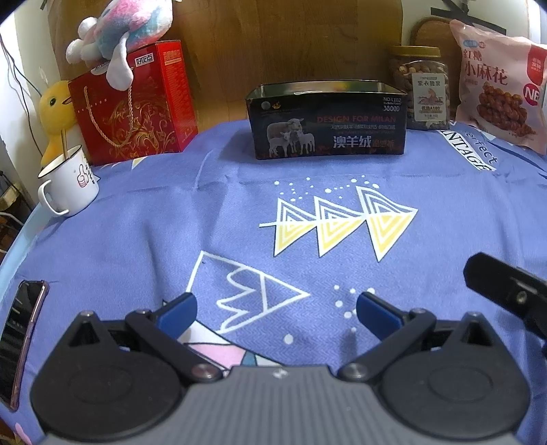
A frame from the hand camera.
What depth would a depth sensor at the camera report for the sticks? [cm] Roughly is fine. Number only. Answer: no sticks visible
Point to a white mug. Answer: (68,187)
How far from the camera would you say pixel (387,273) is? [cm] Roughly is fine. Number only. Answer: 18
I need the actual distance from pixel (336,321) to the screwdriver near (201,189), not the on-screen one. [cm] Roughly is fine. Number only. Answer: not in view
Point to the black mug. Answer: no black mug visible
